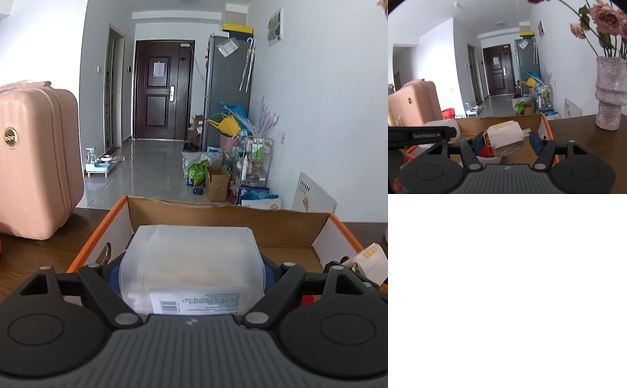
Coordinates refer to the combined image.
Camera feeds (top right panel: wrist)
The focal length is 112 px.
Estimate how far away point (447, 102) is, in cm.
264.5
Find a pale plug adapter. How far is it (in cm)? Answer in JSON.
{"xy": [506, 140], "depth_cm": 12.1}
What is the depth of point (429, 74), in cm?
242.4
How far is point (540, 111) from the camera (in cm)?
181.0
